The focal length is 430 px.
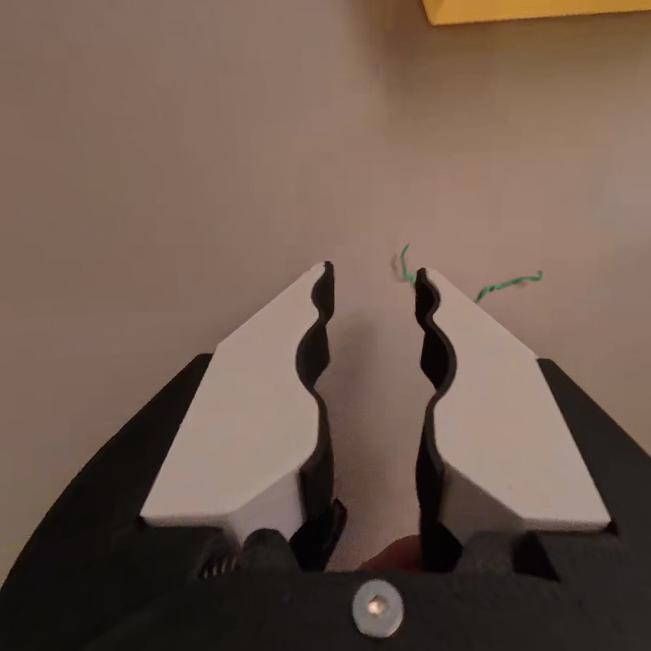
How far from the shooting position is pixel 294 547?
0.159m

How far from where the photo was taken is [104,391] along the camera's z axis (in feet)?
0.527

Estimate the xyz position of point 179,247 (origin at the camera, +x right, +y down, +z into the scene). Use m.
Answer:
(-0.054, -0.030, 0.172)

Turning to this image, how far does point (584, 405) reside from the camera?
77 millimetres

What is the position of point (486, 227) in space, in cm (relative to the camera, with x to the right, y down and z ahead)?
(7.6, -4.6, 19.1)

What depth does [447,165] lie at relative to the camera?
0.193m

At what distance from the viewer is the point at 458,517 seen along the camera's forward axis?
7.0cm

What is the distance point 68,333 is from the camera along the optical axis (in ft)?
0.532

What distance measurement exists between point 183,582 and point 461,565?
3.6 cm

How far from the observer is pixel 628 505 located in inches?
2.39

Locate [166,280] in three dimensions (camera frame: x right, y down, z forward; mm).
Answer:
(-58, -17, 169)

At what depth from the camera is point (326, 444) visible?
7.6 cm

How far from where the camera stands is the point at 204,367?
0.094 metres
